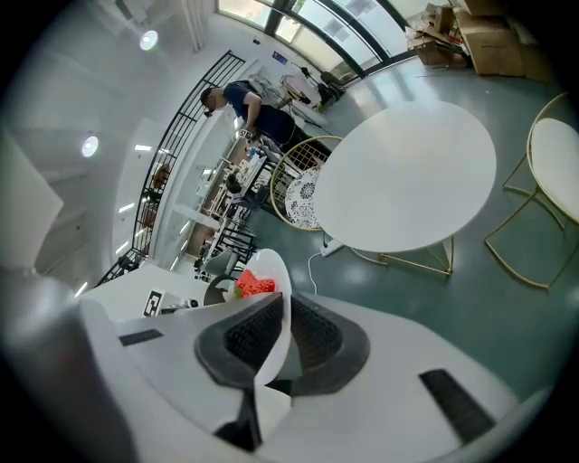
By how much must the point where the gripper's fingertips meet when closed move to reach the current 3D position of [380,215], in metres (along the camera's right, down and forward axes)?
(0.189, -0.079, 0.135)

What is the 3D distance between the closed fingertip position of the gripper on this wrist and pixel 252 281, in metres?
0.047

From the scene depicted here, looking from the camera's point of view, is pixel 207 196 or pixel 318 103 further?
pixel 207 196

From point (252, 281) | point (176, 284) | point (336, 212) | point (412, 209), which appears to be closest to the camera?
point (252, 281)

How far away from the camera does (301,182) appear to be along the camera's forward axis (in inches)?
30.75

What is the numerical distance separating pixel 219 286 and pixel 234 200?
1300 millimetres

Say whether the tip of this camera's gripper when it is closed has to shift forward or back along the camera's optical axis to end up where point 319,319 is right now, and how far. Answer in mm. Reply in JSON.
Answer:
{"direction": "back", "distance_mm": 32}

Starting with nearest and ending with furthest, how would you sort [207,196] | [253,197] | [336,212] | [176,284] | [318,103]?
[336,212]
[253,197]
[176,284]
[318,103]
[207,196]

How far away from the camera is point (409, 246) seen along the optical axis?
175 mm

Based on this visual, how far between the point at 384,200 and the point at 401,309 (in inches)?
27.39

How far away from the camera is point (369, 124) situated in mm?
372

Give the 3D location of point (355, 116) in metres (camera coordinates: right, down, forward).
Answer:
(1.146, -1.915, 1.792)

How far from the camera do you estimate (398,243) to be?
192 millimetres

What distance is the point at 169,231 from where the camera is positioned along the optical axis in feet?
13.066

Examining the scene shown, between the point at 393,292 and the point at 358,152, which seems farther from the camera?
the point at 393,292

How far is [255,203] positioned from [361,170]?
1842 millimetres

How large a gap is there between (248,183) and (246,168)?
1.712 ft

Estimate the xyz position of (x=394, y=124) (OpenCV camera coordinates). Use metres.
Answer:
(0.308, -0.303, 0.277)

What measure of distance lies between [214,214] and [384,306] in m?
4.818

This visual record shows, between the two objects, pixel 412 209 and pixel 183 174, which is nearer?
pixel 412 209

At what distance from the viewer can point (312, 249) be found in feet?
4.361

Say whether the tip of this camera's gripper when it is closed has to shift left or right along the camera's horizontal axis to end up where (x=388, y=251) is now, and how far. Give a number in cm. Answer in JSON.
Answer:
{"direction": "right", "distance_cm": 17.8}

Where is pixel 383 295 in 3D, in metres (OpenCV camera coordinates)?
(0.550, 0.385, 0.656)

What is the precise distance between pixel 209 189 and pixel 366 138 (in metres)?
4.879

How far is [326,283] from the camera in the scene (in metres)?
1.031

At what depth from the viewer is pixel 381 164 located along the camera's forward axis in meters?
0.284

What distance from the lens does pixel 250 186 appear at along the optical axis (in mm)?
1855
